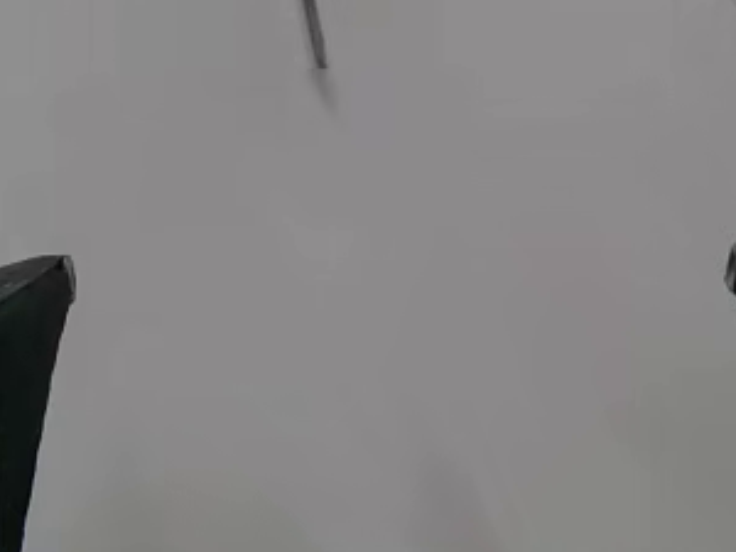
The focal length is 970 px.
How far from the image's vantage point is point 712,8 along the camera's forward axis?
0.347 m

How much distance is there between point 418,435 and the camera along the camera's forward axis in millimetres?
241

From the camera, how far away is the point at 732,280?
10.6 centimetres

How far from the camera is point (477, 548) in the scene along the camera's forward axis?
23.2 centimetres

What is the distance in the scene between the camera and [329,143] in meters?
0.271

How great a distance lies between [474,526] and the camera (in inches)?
9.22
